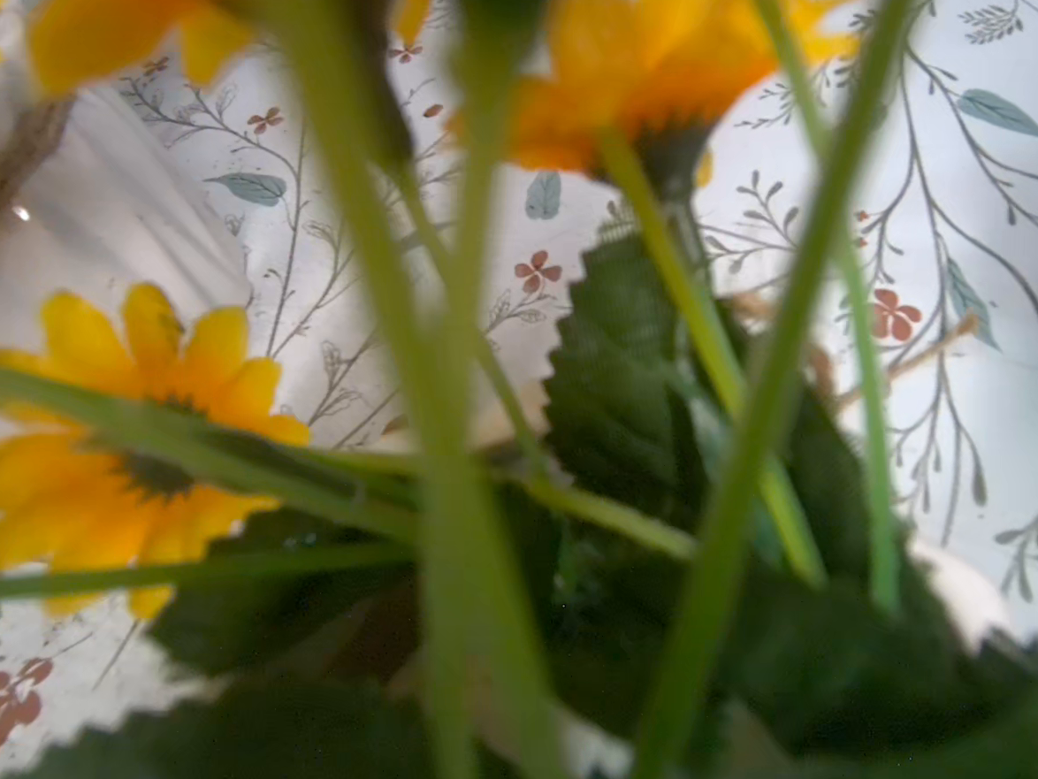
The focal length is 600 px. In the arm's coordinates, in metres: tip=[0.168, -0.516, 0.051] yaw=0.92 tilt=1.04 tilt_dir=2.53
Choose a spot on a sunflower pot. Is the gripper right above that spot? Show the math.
Sunflower pot: at (19, 202)
Where the gripper would land: (618, 742)
Gap right in the image: about -0.113 m
Gap up in the image: about 0.085 m
Image right, in the arm's axes = (cos(yaw), sin(yaw)) = (cos(0.92), sin(0.92)) = (0.606, 0.796)
Image up, in the arm's axes = (-sin(yaw), cos(yaw)) = (-0.796, 0.606)
Move = gap right * image right + gap up * image up = -0.113 * (0.606, 0.796) + 0.085 * (-0.796, 0.606) = (-0.136, -0.038) m
Goal = tip + move = (0.168, -0.516) + (-0.136, -0.038) = (0.032, -0.554) m
Distance to move = sqrt((-0.136)^2 + (-0.038)^2) = 0.141 m
Lined up (within 0.02 m)? 0.141 >= 0.02, so no
